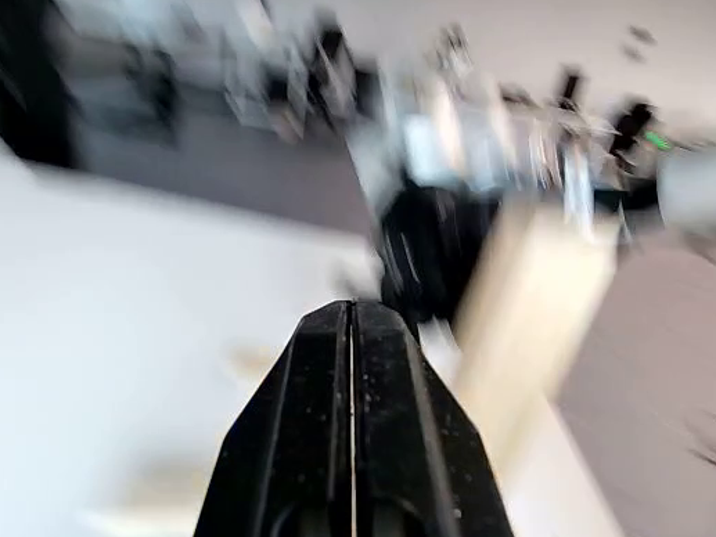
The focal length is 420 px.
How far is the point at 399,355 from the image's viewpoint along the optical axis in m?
0.068

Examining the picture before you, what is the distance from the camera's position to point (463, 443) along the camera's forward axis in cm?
5.8

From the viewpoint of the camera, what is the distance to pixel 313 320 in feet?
0.254

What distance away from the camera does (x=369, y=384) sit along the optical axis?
2.45 inches

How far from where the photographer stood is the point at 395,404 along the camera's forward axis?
0.196ft

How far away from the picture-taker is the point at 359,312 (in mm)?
81

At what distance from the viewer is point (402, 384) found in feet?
0.206

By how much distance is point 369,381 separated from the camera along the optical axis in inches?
2.47

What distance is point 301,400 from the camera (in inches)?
2.37
